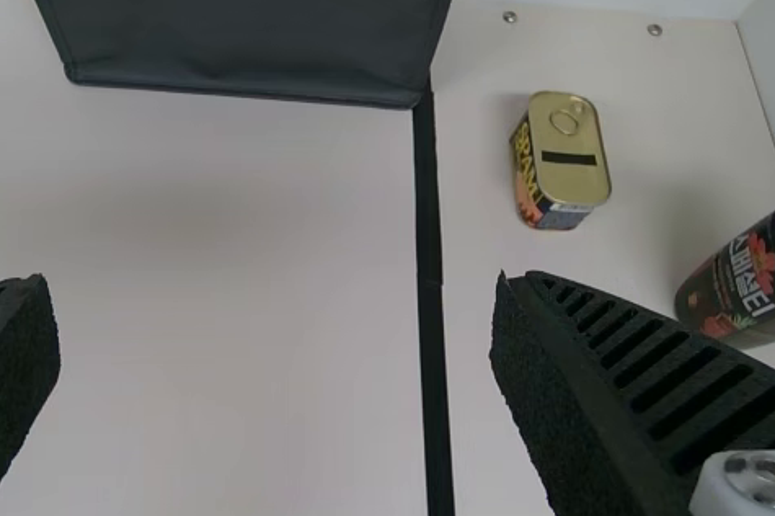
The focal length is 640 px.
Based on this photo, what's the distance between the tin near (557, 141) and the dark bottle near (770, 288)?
Just about 17.2 centimeters.
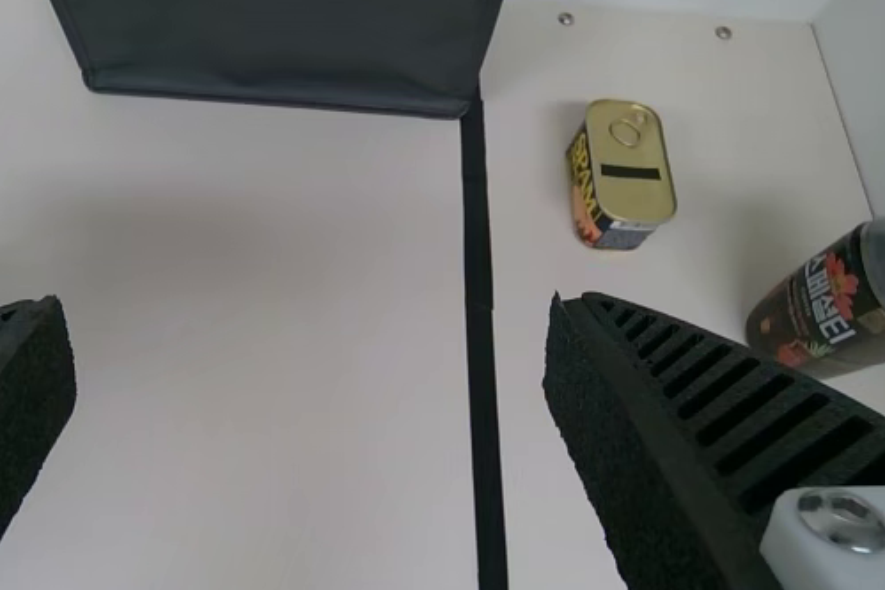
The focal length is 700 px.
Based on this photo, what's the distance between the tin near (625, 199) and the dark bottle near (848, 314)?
Just about 14.4 centimeters.
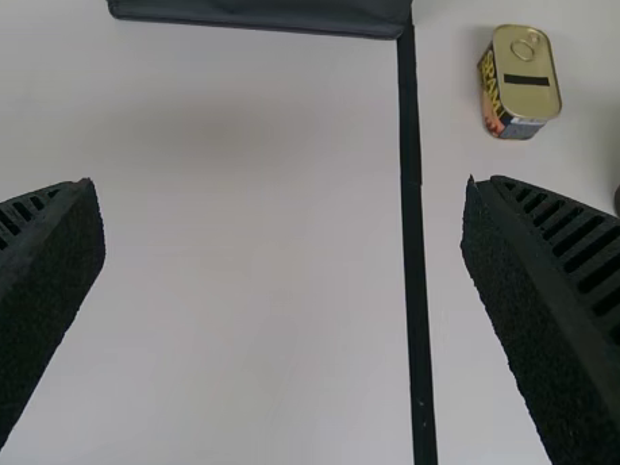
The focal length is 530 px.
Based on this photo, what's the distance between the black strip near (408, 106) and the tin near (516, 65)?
Just about 10.4 centimeters.
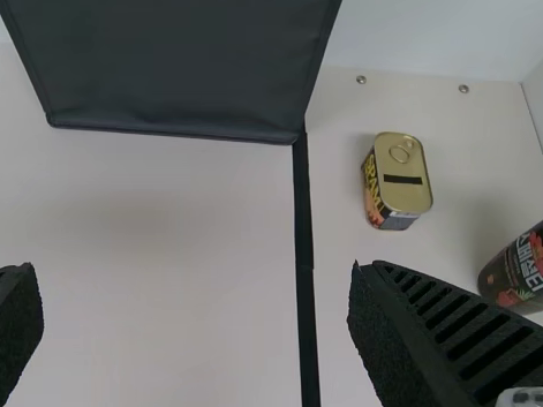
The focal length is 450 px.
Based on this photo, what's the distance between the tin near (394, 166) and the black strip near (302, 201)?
Just about 10.4 centimeters.
